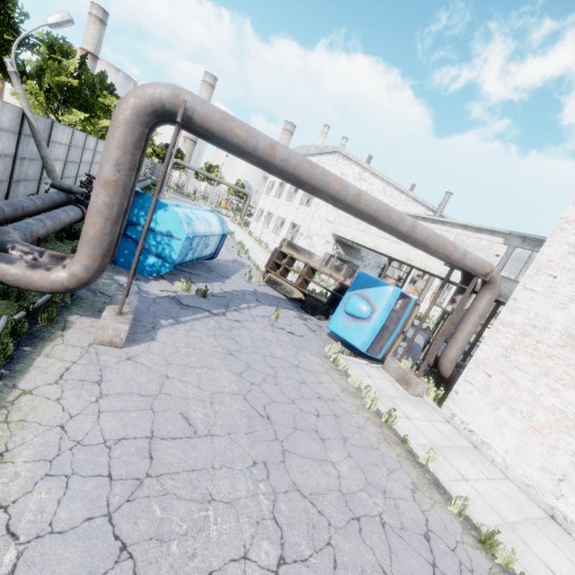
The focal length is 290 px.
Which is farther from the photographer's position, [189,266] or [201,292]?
[189,266]

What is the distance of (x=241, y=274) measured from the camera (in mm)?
16469

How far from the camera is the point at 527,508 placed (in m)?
7.00

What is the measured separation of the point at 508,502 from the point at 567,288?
586cm

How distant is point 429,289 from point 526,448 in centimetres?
2758

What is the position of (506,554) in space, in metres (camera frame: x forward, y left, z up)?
(5.09, -3.87, -4.73)

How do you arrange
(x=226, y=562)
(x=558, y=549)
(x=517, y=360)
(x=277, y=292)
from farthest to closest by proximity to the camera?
(x=277, y=292)
(x=517, y=360)
(x=558, y=549)
(x=226, y=562)

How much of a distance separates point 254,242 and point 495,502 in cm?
3032

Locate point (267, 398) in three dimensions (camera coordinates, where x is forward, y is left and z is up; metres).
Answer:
(6.79, 0.48, -2.62)

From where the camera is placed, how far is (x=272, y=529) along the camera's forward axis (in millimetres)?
4027

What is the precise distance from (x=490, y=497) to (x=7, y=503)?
903 cm

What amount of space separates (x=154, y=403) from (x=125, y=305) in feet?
8.93

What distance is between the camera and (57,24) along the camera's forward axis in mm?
10258

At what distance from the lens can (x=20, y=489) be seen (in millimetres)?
3289

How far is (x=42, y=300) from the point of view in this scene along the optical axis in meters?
6.49

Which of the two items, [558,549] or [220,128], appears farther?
[558,549]

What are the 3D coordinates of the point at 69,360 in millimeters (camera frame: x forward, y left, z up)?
(5363, 4064, -1366)

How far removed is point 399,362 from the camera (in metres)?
11.5

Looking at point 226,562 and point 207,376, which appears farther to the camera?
point 207,376

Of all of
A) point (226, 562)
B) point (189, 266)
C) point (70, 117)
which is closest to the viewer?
point (226, 562)

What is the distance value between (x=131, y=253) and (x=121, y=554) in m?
9.03

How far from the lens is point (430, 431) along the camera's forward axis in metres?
8.57

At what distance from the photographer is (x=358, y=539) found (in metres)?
4.43
